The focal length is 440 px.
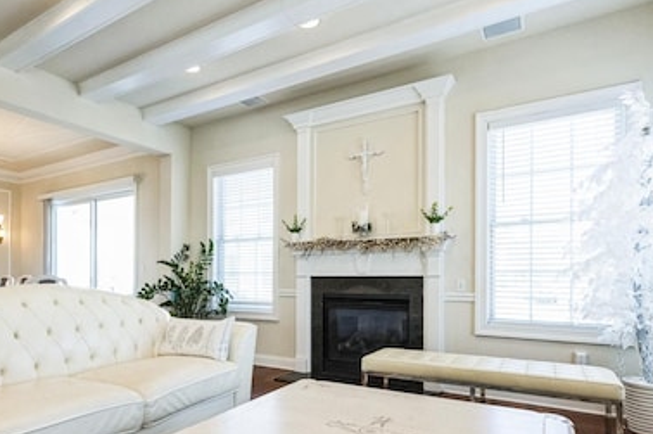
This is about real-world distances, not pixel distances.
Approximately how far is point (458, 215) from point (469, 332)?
41.4 inches

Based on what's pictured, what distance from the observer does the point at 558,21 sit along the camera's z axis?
3960 mm

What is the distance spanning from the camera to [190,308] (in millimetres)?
5038

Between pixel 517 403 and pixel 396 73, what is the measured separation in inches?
125

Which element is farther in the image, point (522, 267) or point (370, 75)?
point (370, 75)

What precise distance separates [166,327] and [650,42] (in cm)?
409

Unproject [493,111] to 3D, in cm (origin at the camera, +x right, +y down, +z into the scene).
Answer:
(139, -87, 420)

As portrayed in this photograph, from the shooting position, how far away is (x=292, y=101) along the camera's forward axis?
5183 millimetres

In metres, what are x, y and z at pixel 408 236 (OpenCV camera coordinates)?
(0.73, 0.21, 4.31)

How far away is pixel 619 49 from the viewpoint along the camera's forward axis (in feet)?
12.6

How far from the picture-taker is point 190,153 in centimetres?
579

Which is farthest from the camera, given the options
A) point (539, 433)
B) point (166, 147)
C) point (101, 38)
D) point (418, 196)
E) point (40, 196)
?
point (40, 196)

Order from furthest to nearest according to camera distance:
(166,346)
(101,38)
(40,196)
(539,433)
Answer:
(40,196), (101,38), (166,346), (539,433)

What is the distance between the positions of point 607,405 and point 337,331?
7.80 feet

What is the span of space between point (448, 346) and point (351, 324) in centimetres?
95

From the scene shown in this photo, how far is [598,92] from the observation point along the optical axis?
385 centimetres

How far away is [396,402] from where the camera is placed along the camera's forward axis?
200cm

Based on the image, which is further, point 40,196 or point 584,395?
point 40,196

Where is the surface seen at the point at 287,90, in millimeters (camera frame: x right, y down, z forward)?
(-461, -1321, 4945)

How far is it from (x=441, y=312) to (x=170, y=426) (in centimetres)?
270

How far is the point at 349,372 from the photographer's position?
440cm

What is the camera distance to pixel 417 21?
3615mm

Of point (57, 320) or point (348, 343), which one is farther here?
point (348, 343)
